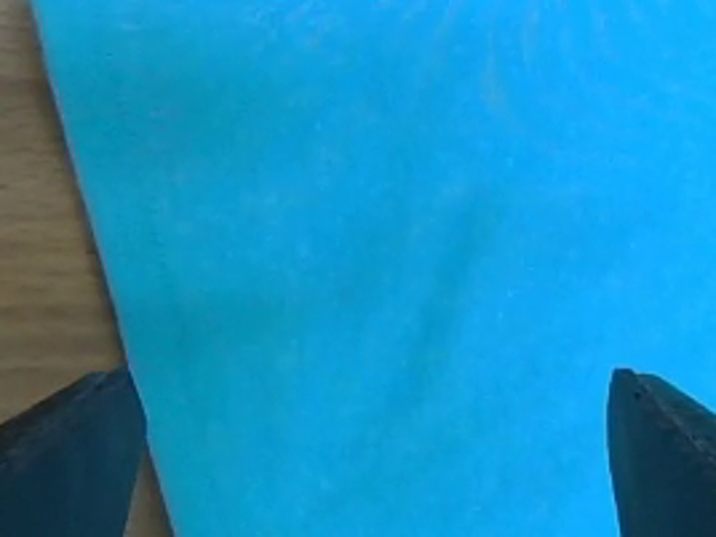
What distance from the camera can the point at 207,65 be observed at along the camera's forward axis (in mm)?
213

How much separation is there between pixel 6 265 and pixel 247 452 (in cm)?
6.4

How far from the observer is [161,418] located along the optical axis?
22.3 cm

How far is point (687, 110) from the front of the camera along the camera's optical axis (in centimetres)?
25.0

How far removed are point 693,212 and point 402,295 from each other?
0.078m

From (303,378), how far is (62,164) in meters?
0.068

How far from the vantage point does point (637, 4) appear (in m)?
0.240

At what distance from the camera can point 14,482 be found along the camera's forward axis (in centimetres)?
10.7

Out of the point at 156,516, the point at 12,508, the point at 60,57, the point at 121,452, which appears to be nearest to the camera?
the point at 12,508

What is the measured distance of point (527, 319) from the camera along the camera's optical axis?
0.246 m

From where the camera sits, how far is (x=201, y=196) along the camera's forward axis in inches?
8.55

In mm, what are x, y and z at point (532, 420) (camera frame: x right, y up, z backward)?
(42, -37, -251)

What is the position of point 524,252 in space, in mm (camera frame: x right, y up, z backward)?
(39, 4, -242)

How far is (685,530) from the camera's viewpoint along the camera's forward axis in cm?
10.7

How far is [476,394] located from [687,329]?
0.060 meters

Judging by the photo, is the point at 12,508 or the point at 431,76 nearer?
the point at 12,508

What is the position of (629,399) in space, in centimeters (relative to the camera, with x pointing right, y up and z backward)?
(3.5, -1.7, -13.4)

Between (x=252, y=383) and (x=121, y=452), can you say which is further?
(x=252, y=383)

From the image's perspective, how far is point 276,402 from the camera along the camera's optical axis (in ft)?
0.754

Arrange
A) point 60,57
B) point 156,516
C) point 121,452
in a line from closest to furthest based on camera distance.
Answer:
point 121,452
point 60,57
point 156,516

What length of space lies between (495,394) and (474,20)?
86 millimetres
